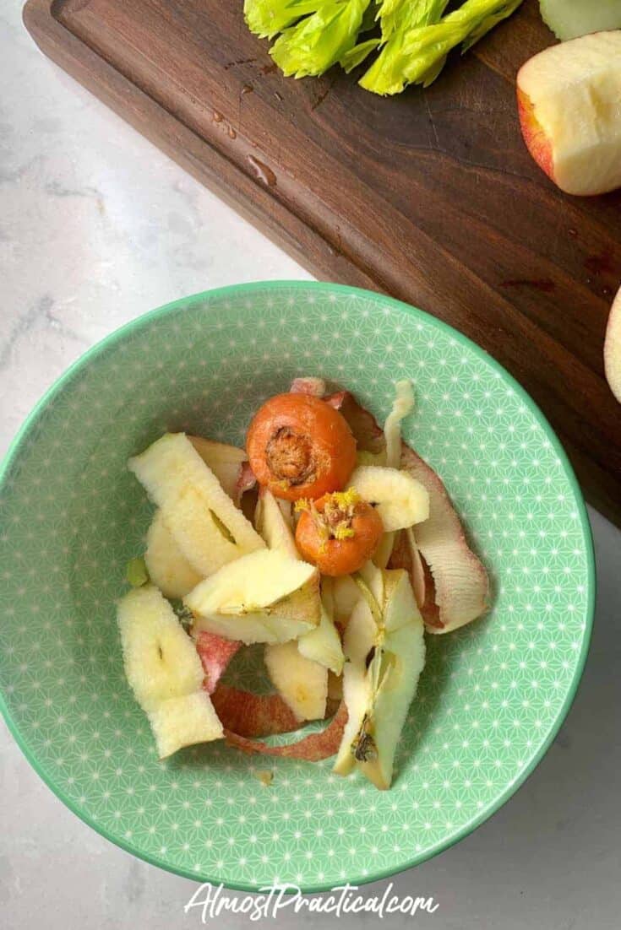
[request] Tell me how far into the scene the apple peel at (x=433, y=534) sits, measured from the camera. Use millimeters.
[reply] 437 millimeters
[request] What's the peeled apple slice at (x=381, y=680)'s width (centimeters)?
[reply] 2.2 centimeters
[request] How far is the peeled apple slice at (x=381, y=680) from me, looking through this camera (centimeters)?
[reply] 42.3 centimeters
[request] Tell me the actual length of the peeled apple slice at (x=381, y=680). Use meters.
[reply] 0.062 meters
